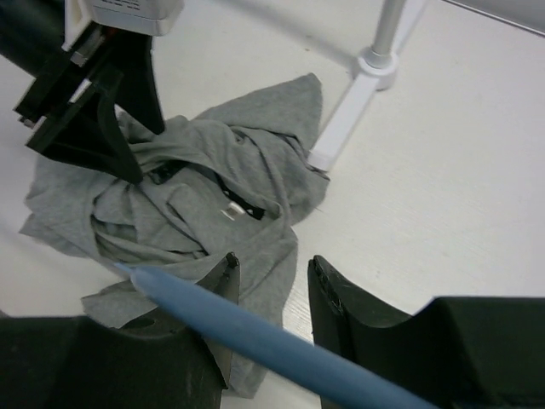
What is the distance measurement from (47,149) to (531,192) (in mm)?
502

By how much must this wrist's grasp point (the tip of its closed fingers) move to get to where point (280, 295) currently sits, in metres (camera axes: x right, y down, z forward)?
(0.006, 0.058, 0.159)

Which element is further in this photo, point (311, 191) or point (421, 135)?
point (421, 135)

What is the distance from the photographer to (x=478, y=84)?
0.462m

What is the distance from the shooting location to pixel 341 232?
38.0cm

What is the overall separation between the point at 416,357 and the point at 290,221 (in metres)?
0.327

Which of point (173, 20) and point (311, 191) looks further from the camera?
point (311, 191)

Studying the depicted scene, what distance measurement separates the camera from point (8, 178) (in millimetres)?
403

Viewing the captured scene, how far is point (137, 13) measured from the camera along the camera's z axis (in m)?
0.177

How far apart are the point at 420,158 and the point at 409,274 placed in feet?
0.488

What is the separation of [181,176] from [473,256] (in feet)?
1.079

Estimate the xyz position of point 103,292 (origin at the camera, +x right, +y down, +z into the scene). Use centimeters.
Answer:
(-17.0, 8.4, 32.6)

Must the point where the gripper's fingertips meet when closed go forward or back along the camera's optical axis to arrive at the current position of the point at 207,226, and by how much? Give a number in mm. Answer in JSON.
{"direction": "forward", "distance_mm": 163}

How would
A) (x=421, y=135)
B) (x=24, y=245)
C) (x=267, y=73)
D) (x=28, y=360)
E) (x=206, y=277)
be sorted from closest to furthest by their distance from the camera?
(x=28, y=360) → (x=206, y=277) → (x=24, y=245) → (x=421, y=135) → (x=267, y=73)

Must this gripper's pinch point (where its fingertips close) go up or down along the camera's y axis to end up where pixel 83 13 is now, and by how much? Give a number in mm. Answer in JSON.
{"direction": "up", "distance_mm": 134}

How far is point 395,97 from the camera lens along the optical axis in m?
0.452

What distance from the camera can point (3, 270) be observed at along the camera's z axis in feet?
1.188

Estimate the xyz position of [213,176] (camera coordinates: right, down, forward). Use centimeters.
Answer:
(-6.8, -3.2, 36.2)

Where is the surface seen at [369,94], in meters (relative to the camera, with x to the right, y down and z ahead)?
(0.119, -0.145, 0.430)

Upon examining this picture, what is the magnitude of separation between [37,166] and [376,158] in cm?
38.9

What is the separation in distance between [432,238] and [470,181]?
9.3 centimetres

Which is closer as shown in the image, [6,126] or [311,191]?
[311,191]

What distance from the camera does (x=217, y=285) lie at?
10.2cm

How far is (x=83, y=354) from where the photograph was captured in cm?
3.5

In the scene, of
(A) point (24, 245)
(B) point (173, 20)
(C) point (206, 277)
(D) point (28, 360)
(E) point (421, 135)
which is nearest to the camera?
(D) point (28, 360)

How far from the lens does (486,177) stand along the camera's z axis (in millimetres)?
407

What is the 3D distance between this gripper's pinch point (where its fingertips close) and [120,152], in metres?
0.169
